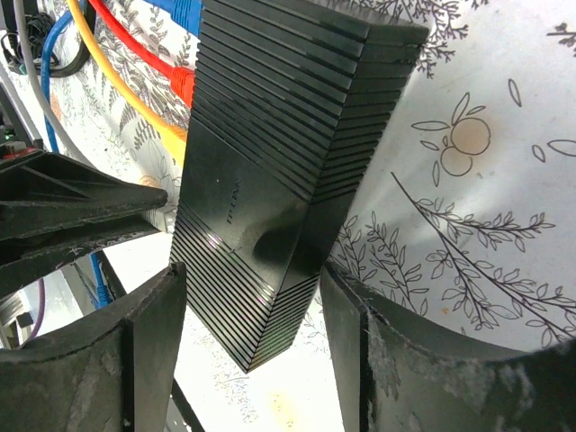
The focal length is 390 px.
The camera sees point x=471, y=264 at a depth of 11.6cm.
The camera sees point x=184, y=36 at a depth of 17.9cm.
The camera sees point x=391, y=76 at a depth of 10.8cm.
The camera sees point x=516, y=204 at a depth of 10.4cm.
